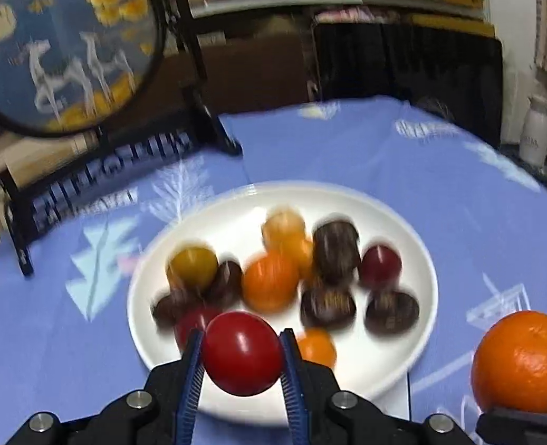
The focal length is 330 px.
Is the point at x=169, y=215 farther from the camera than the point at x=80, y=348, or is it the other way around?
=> The point at x=169, y=215.
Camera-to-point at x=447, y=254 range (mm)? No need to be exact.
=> 297 mm.
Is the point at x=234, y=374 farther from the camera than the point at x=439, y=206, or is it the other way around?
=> The point at x=439, y=206.
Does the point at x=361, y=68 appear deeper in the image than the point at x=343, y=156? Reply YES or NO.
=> YES.
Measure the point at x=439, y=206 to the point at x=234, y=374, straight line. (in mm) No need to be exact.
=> 351 mm.
